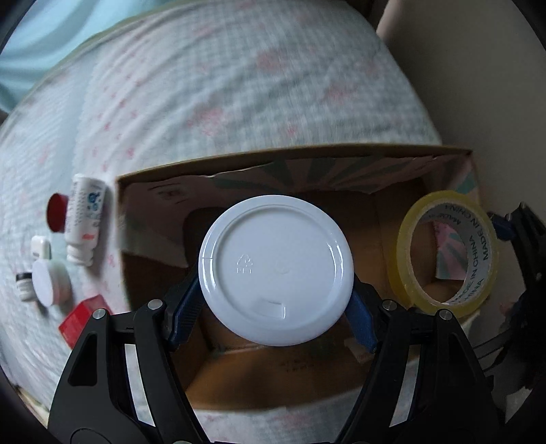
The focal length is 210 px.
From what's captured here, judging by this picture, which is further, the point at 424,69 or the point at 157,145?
the point at 424,69

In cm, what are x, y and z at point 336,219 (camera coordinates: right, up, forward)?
(6.6, -0.9, 21.5)

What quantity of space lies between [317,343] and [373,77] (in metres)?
0.364

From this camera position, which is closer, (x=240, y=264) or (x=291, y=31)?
(x=240, y=264)

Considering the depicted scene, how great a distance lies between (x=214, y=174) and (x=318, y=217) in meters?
0.070

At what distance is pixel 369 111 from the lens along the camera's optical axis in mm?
240

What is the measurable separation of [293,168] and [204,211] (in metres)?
0.107

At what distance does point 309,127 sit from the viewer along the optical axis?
0.230 metres

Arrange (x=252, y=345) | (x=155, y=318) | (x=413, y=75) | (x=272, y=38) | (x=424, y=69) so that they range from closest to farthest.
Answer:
(x=155, y=318) → (x=252, y=345) → (x=272, y=38) → (x=424, y=69) → (x=413, y=75)

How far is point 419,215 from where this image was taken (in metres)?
0.123

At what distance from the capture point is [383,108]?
0.244 metres

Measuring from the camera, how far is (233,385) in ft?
0.392

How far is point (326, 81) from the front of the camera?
0.801ft

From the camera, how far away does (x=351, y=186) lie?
197 mm

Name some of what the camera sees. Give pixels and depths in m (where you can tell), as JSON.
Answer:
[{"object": "red cap", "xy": [56, 212]}, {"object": "white-lidded jar", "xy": [276, 270], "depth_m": 0.084}, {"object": "patterned bedsheet", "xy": [239, 85], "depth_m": 0.233}, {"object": "wall", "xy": [461, 68]}, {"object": "white bottle", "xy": [85, 222]}, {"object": "tiny dark-capped pot", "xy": [24, 287]}]

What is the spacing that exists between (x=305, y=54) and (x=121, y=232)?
0.320m

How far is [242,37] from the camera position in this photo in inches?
9.78

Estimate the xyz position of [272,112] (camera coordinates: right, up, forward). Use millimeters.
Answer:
(-1, 114, 230)
